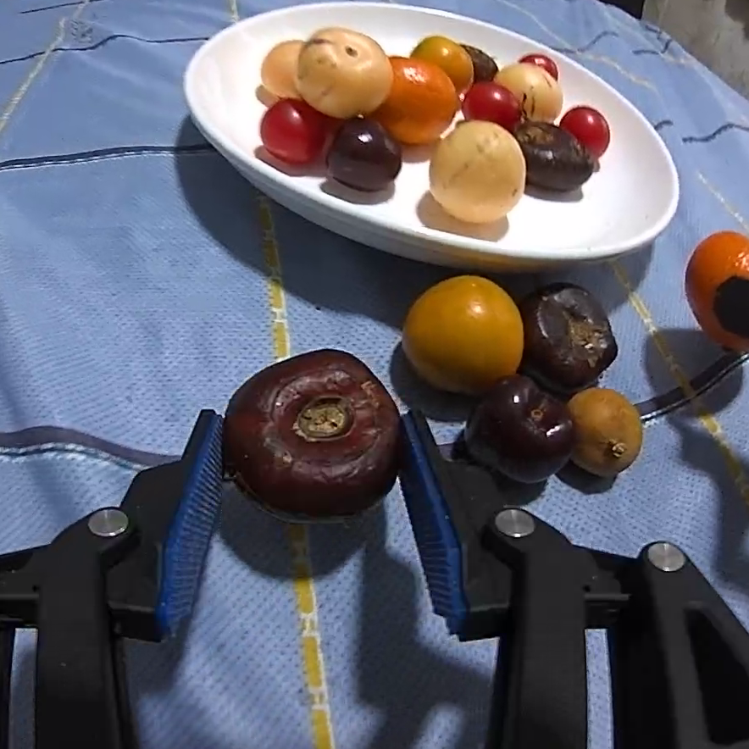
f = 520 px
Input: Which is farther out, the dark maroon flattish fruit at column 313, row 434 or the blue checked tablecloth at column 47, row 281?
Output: The blue checked tablecloth
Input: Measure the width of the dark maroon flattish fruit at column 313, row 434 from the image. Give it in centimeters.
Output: Approximately 3.9 centimeters
